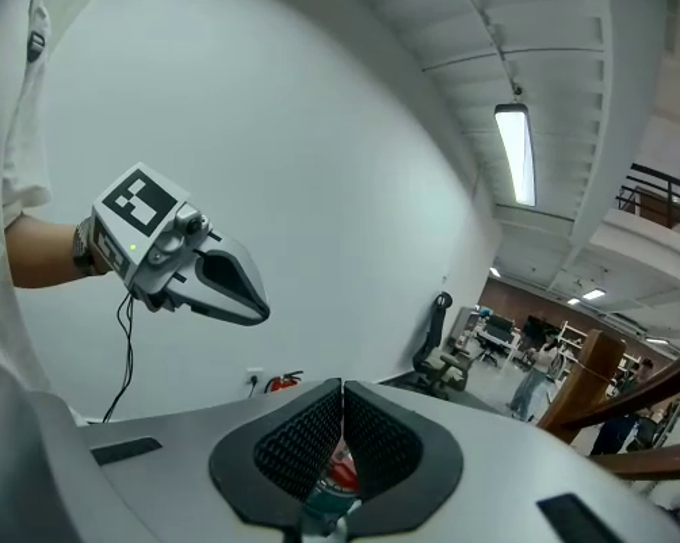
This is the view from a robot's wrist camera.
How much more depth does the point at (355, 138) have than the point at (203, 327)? 0.17 m.
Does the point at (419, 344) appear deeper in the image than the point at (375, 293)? Yep.
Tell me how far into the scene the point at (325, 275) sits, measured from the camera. 1.09 m.
